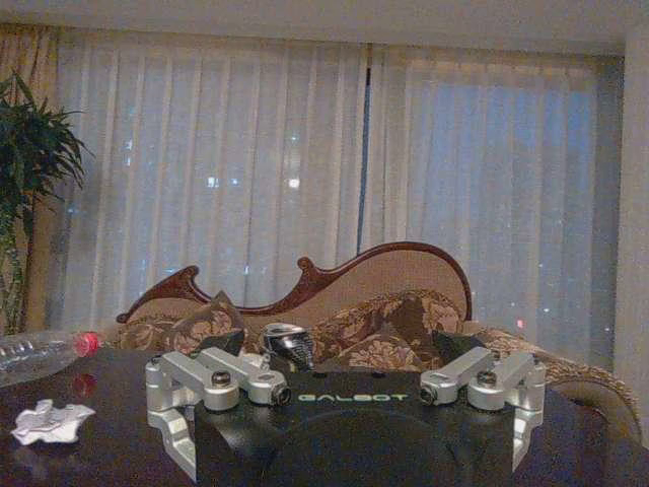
Prompt: whether the spot at 111,460 is farther from the viewer than the spot at 237,239
Response: no

Prompt: Could you tell me how far apart the spot at 111,460 and the spot at 554,27 really are? Give it in m. Use a full sentence.
Response: distance from the spot at 111,460 to the spot at 554,27 is roughly 2.68 m

Prompt: Which one is more distant from the lens: the spot at 554,27 or the spot at 238,109? Use a full sentence.
Response: When the spot at 554,27 and the spot at 238,109 are compared by camera distance, the farther is the spot at 238,109.

Prompt: Estimate the distance that separates the spot at 237,239 and the spot at 238,109. Give it in m. Use a full sentence.
Response: From the spot at 237,239 to the spot at 238,109 it is 0.87 m.

Prompt: Depth reading at the spot at 403,287? Give it in m. Use a full sentence.
Response: In this image, the depth of the spot at 403,287 is roughly 1.88 m.

Prompt: Of the spot at 601,27 and the spot at 177,98, which one is farther from the camera? Use a full sentence.
Response: Comparing the spot at 177,98 with the spot at 601,27, the object at greater depth is the spot at 177,98.

